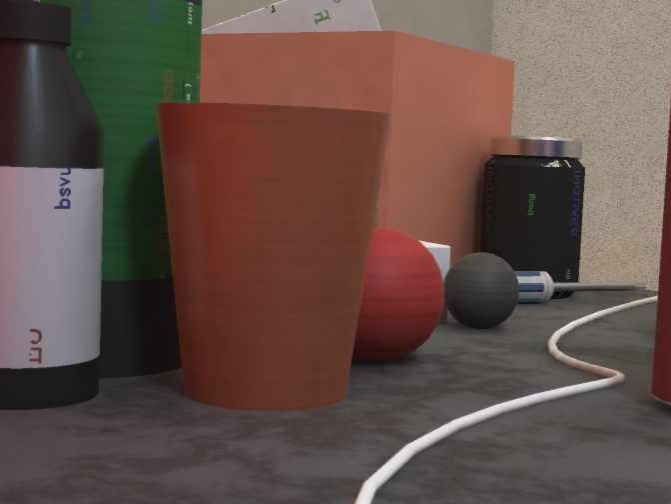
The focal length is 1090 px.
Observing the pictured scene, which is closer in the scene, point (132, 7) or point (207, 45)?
point (132, 7)

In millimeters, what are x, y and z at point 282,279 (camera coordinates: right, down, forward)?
(-19, 10, 391)

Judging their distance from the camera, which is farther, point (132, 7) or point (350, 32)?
point (350, 32)

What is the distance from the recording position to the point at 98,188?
16.01 inches

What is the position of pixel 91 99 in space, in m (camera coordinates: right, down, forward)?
(-0.096, -0.060, 0.436)

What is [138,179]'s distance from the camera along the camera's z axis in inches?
17.55

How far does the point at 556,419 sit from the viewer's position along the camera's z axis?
404mm

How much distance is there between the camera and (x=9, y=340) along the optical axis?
38.8 centimetres

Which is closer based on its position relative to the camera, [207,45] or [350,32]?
[350,32]

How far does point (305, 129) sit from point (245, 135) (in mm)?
21

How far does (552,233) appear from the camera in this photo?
0.741m

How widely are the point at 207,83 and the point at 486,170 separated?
0.664 feet

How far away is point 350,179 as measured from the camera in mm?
395

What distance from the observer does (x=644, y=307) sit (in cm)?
72.8

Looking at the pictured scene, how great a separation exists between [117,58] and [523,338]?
0.268 metres

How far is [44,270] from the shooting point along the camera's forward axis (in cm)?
38.9

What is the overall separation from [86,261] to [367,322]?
0.131 meters
